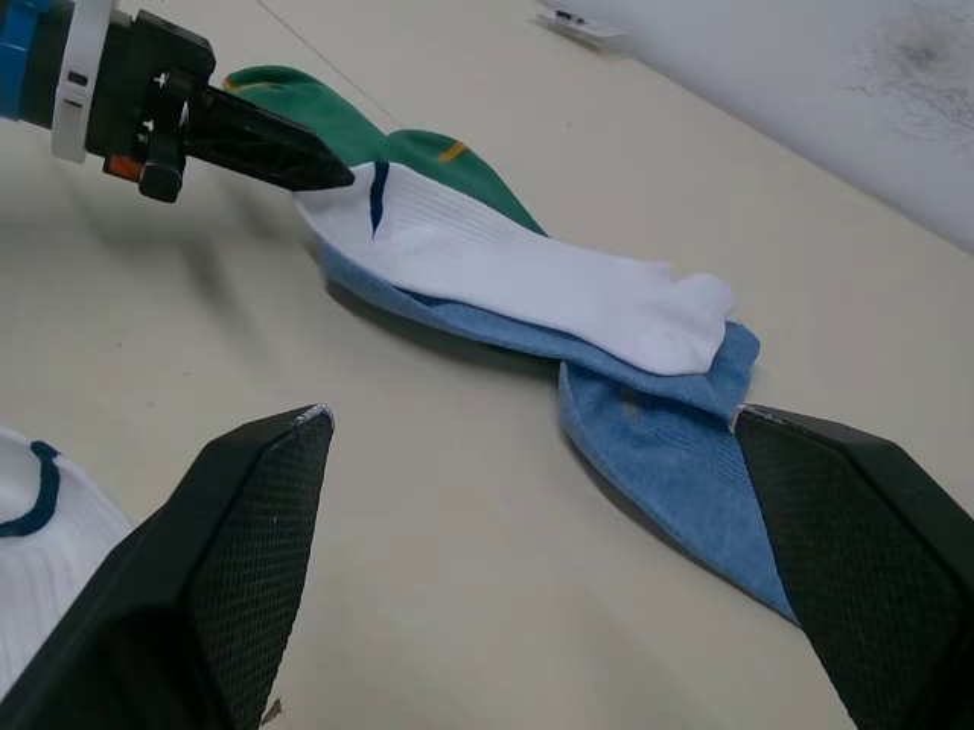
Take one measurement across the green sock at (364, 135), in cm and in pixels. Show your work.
Real size ≈ 22.1 cm
Endpoints: (228, 76), (521, 204)
Size in the image = √((521 - 228)² + (204 - 76)²) = 320 px
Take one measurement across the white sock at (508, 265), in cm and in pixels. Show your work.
Real size ≈ 21.6 cm
Endpoints: (305, 193), (722, 341)
Size in the image = √((722 - 305)² + (341 - 193)²) = 442 px
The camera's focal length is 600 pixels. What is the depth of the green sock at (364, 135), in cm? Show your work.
Distance from the camera = focal length × real size / size in the image = 600 × 22.1 / 320 = 41.4 cm
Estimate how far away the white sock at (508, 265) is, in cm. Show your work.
Distance from the camera = focal length × real size / size in the image = 600 × 21.6 / 442 = 29.3 cm
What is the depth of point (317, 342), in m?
0.254
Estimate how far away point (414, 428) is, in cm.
23.3
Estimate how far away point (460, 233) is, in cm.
31.6
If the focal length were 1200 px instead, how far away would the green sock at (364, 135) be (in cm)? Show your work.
Distance from the camera = focal length × real size / size in the image = 1200 × 22.1 / 320 = 82.9 cm
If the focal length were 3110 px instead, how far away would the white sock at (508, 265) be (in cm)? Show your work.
Distance from the camera = focal length × real size / size in the image = 3110 × 21.6 / 442 = 152.0 cm
